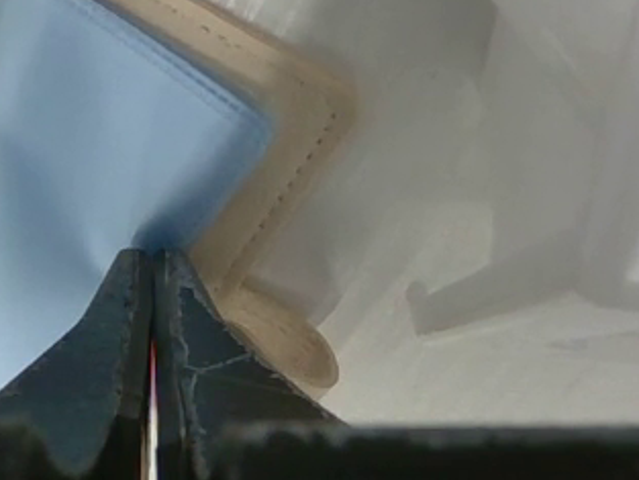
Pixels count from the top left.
Tell me the distance between the spot at 311,37 and the spot at 588,352. (Unit: cm) 8 centimetres
What depth does the camera see the spot at 488,103 at? (Unit: cm) 14 centimetres
What's the distance between the spot at 488,103 and the spot at 162,282? (Unit: cm) 6 centimetres
I want to know how far the spot at 162,282 is from the camera. (Unit: cm) 12 centimetres
closest to cam between the spot at 311,37 and the spot at 588,352? the spot at 311,37
In this picture, how far from the camera is the spot at 488,221? (Unit: cm) 15 centimetres
Length of the straight line joining the spot at 488,221 and the spot at 382,193? (Unit: cm) 2 centimetres
